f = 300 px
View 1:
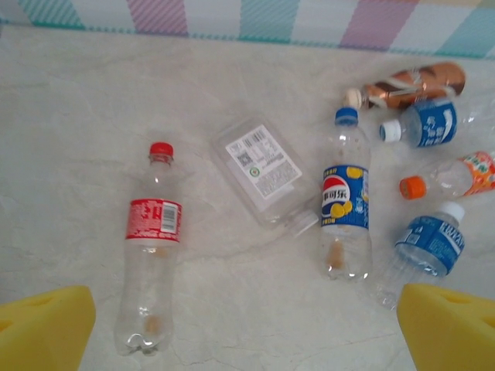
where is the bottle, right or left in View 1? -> right
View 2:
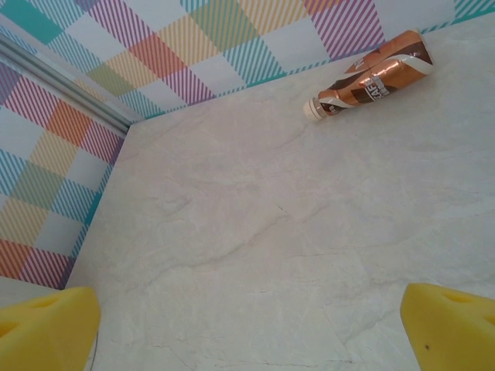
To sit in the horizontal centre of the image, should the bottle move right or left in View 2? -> left
